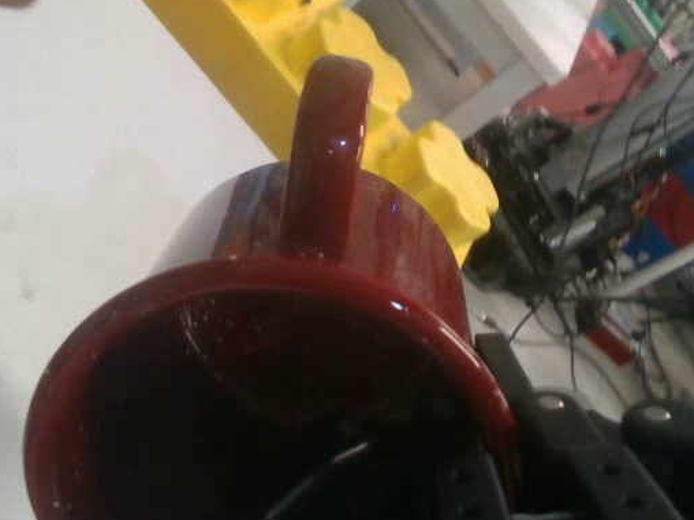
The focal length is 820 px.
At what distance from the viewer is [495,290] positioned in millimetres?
2110

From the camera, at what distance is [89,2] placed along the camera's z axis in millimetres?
471

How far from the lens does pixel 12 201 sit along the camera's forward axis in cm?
35.4

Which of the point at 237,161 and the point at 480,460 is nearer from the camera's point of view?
the point at 480,460

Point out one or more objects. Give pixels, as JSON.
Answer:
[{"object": "mug", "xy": [284, 382]}]

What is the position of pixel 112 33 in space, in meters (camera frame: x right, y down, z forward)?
(-0.135, -0.131, 0.472)

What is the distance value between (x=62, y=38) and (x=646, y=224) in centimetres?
287.3

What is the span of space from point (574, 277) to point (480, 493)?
2.188m

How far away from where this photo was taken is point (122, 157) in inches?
16.61

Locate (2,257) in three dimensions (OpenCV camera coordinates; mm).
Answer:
(-140, -1, 335)

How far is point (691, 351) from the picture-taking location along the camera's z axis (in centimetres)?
309.8

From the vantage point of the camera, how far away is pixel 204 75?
52.0 cm

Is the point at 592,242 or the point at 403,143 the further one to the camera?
the point at 592,242

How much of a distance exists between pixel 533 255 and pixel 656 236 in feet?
3.885

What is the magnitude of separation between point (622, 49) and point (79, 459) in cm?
254.0

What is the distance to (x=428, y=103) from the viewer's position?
255.4 centimetres

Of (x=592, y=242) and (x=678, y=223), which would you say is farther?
(x=678, y=223)

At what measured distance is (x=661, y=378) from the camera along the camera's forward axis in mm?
2767
